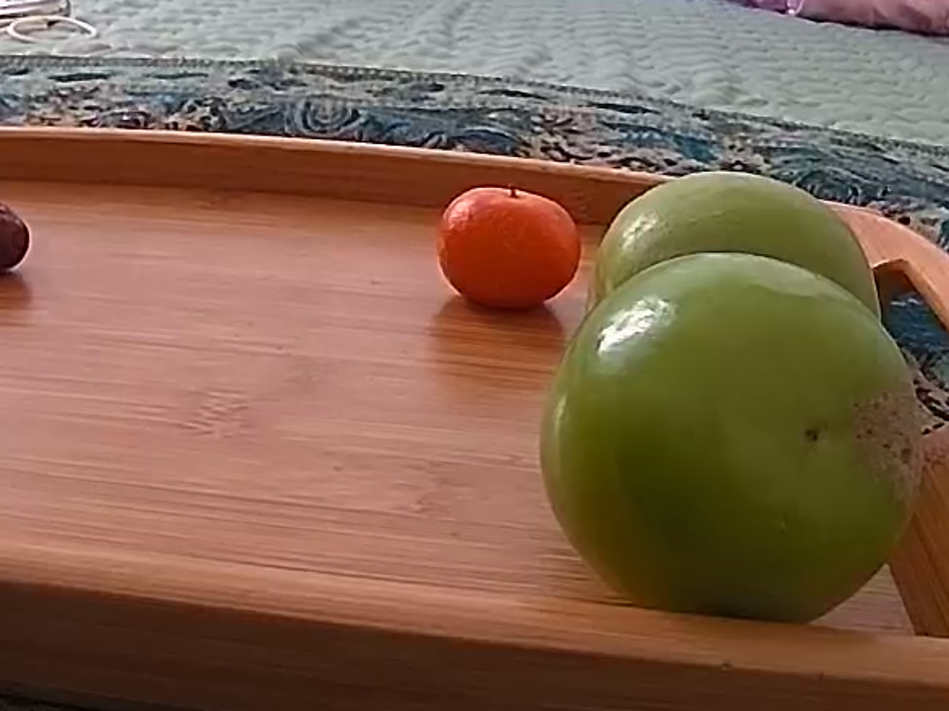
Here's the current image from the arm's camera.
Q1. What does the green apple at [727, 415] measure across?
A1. 2.1 inches wide.

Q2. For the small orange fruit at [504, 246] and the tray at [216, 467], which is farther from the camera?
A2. Farther: the small orange fruit

